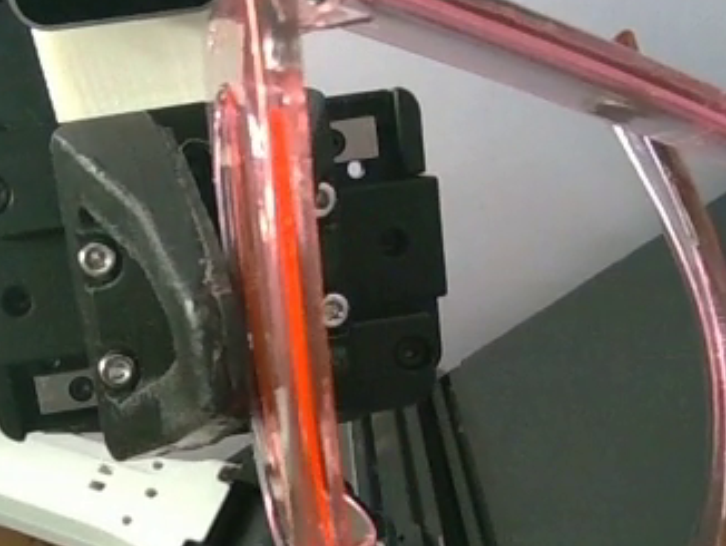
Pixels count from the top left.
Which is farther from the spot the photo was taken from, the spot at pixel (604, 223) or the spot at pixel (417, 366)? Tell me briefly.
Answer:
the spot at pixel (604, 223)
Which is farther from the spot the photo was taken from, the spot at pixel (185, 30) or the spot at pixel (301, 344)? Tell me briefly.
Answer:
the spot at pixel (185, 30)
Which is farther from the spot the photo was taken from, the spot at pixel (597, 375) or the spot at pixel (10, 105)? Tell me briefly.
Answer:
the spot at pixel (597, 375)
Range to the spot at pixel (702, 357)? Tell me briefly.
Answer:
It's about 53.0 cm away.
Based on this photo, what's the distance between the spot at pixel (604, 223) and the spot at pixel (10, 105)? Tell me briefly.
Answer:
Around 55.4 cm, point to point.
